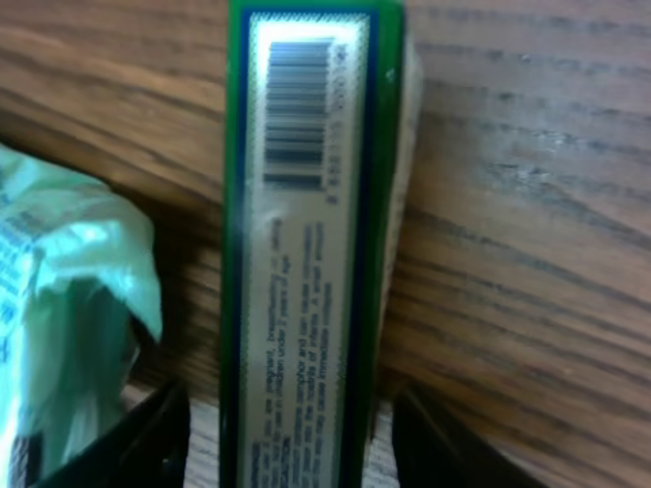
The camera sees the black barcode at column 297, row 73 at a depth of 6.6 cm.
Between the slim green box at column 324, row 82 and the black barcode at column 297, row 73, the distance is 0.4 cm.
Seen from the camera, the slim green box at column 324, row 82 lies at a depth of 6.5 cm.
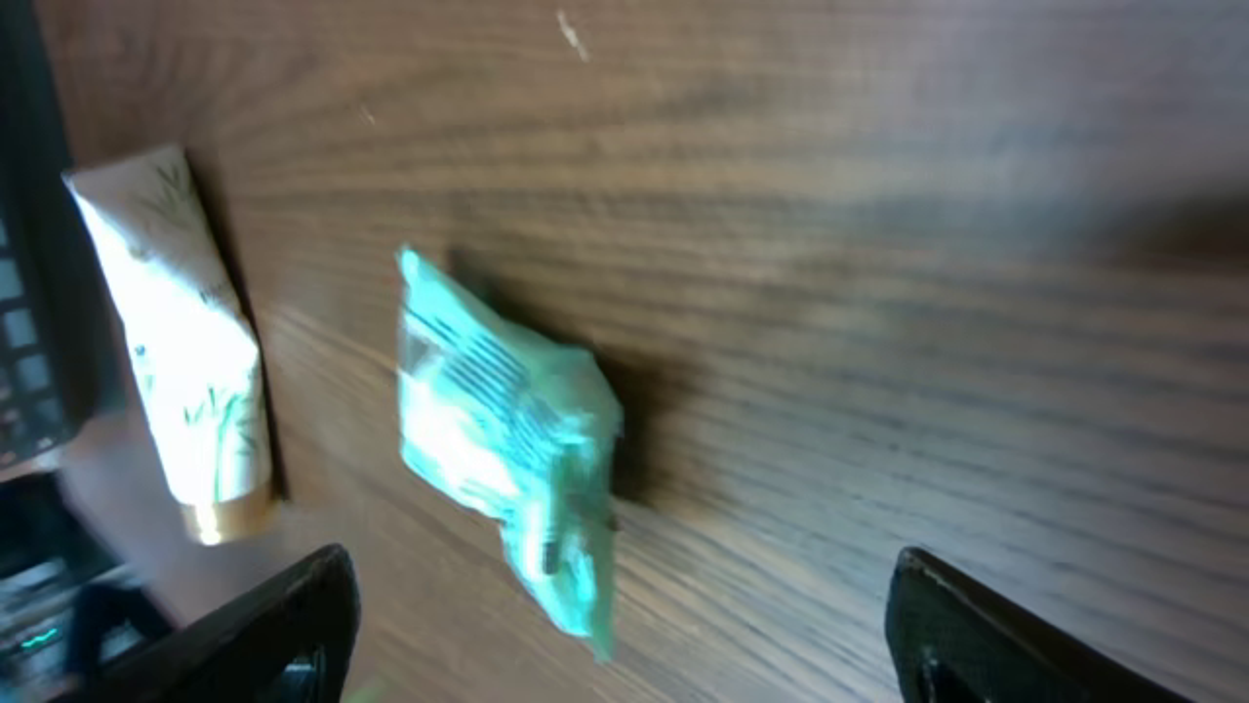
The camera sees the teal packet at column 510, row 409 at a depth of 17.5 cm.
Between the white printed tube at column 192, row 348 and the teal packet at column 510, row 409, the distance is 23.8 cm.
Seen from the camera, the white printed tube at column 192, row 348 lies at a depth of 32.0 cm.
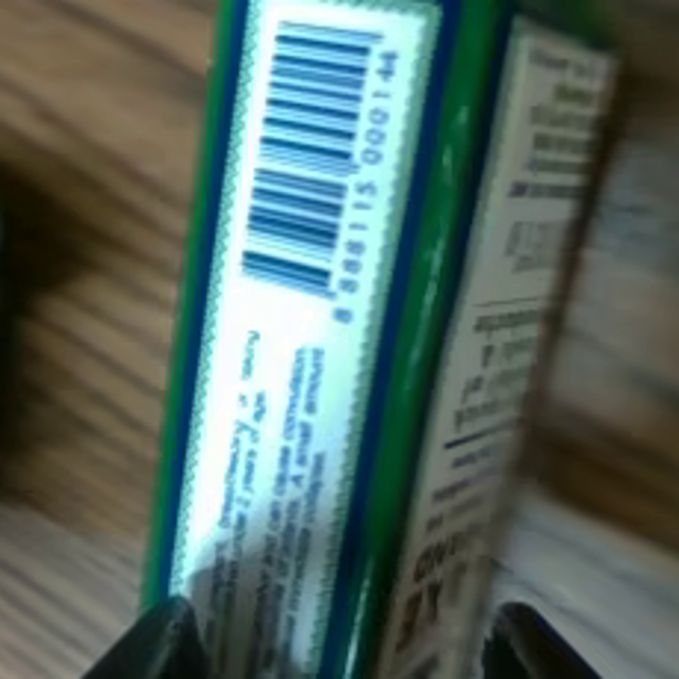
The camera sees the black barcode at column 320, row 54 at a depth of 8.3 cm.
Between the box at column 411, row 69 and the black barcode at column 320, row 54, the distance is 0.8 cm.
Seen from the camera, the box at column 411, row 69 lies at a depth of 8.0 cm.
